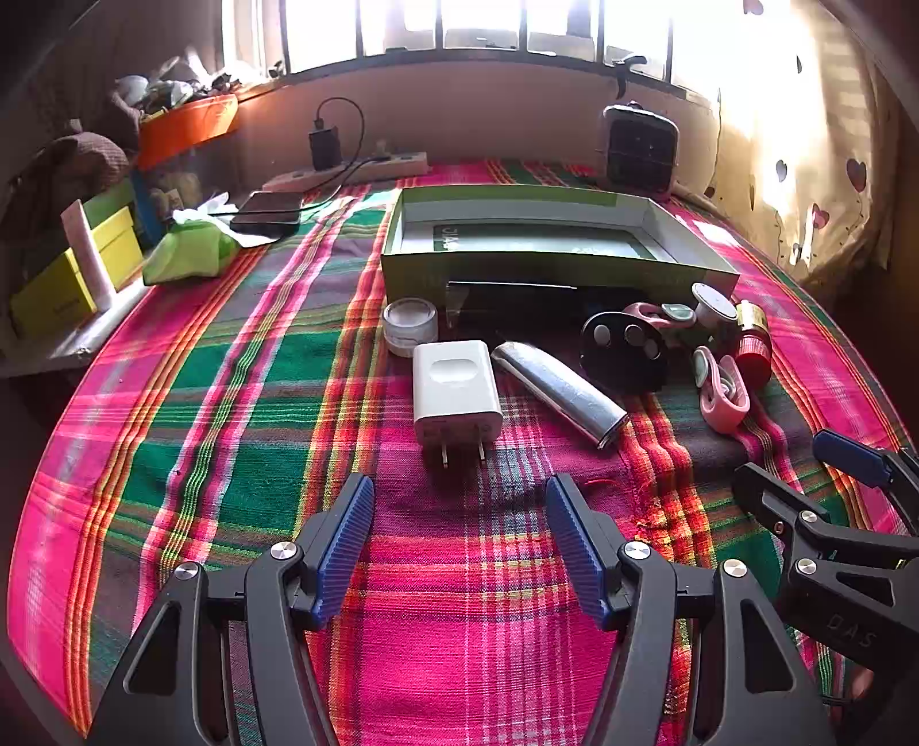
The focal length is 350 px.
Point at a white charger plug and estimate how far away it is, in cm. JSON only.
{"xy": [454, 392], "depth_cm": 13.3}
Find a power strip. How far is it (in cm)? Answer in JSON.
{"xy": [409, 164], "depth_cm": 42.9}
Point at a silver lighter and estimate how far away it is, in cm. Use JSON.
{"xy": [547, 376], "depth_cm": 15.0}
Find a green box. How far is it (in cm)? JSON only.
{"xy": [467, 231], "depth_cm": 27.7}
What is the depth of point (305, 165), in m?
0.52
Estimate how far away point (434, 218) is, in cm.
29.3
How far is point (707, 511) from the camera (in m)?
0.11
